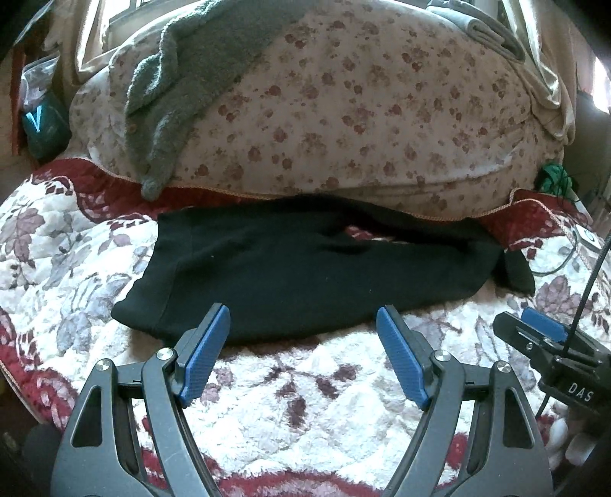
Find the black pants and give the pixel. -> (313, 275)
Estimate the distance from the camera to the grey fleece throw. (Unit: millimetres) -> 356
